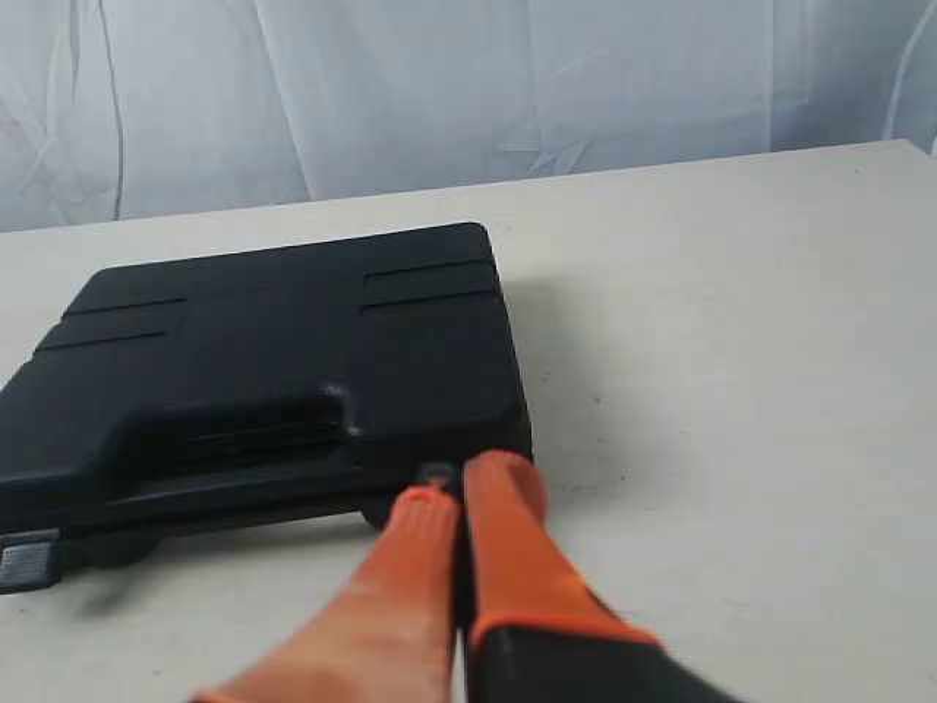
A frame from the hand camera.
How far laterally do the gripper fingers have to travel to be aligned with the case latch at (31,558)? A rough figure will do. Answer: 194mm to the left
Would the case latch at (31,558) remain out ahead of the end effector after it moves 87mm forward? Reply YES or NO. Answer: YES
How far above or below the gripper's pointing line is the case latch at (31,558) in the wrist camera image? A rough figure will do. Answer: 143mm down
